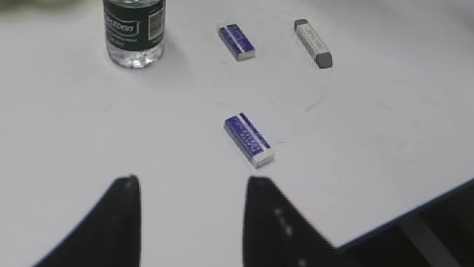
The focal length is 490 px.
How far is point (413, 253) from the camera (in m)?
1.09
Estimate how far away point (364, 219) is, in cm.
39.1
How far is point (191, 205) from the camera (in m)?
0.39
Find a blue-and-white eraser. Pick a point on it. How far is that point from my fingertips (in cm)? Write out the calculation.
Where the fingertips would meet: pixel (189, 209), depth ≈ 12.0 cm
Blue-and-white eraser: pixel (257, 150), depth ≈ 41.7 cm
Ahead = object depth - fingertip depth = 41.7 - 12.0 = 29.7 cm
Right of the fingertips ≈ 6.3 cm
Down from the fingertips ≈ 2.8 cm
Straight-line distance = √(ahead² + right² + down²) = √(29.7² + 6.3² + 2.8²) = 30.5 cm
